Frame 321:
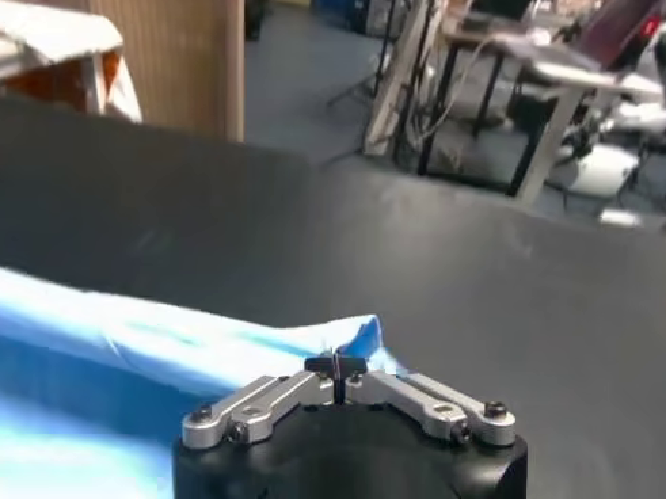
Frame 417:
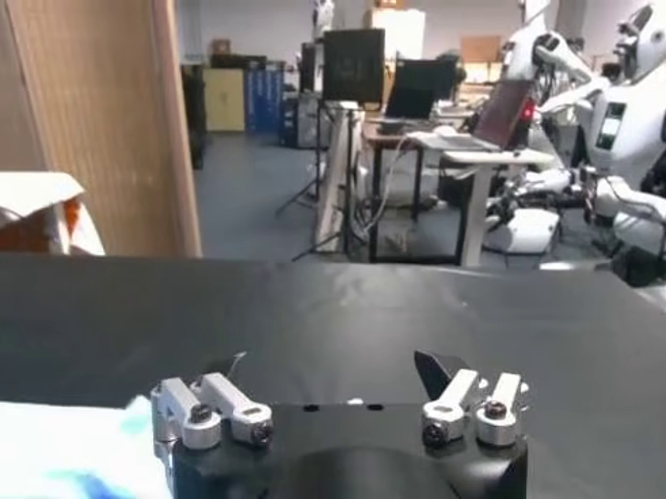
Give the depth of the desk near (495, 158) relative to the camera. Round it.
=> 59 in
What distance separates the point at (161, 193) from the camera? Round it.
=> 79 in
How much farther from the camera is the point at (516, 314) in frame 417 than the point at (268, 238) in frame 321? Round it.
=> 5 in
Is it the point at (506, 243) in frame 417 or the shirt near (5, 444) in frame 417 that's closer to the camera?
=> the shirt near (5, 444) in frame 417
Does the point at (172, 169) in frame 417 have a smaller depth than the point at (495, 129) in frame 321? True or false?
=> true
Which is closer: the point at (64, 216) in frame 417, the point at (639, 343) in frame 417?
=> the point at (639, 343) in frame 417
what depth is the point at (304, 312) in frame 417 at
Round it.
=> 21 in
